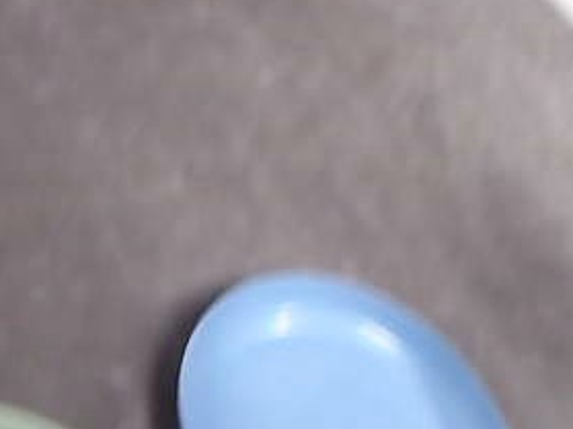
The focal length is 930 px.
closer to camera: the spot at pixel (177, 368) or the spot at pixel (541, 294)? spot at pixel (177, 368)
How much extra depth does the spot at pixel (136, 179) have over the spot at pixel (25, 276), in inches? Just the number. 3.3
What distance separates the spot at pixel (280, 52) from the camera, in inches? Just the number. 28.6
